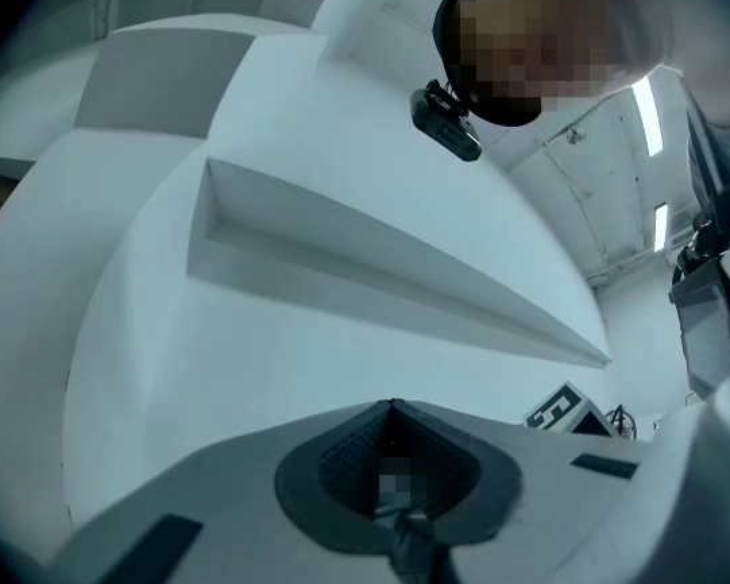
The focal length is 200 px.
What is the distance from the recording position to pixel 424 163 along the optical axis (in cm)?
57.1

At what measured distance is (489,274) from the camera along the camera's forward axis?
47.8cm

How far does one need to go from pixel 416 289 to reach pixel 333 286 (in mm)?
231

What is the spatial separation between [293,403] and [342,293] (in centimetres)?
24.0

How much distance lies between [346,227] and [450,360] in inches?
16.70

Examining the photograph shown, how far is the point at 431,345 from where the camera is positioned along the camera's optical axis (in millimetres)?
492

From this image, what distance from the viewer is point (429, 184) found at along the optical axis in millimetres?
524

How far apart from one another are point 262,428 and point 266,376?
87 mm

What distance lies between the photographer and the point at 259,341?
33.6cm

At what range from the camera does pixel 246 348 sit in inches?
12.66

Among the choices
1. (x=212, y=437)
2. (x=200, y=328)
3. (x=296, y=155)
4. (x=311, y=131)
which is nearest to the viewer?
(x=212, y=437)

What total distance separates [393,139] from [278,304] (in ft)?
1.894

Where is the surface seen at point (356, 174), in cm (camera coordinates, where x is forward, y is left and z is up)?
(38.8, 2.0, 24.0)

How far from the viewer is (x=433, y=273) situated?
492mm

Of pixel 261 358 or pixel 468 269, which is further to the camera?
pixel 468 269

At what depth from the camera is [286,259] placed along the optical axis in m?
0.416

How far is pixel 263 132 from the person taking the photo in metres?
0.326

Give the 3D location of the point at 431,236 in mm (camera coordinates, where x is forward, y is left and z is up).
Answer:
(414, -139, 120)

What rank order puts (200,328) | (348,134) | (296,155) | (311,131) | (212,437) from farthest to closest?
(348,134)
(311,131)
(296,155)
(200,328)
(212,437)

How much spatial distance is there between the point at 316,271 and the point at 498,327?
671 millimetres

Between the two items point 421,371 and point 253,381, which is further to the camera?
point 421,371

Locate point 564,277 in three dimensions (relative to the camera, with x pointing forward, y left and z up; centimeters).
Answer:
(109.3, -144.6, 13.2)

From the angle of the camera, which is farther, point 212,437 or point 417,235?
point 417,235
